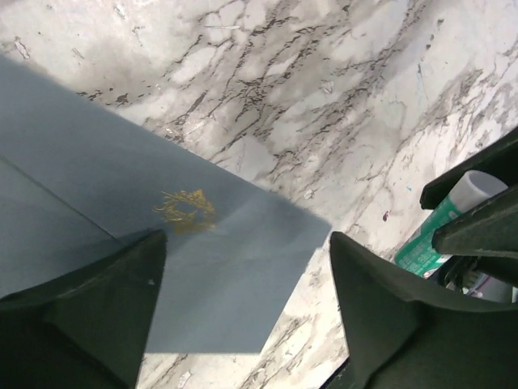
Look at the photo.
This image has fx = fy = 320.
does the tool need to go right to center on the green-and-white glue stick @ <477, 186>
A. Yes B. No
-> A
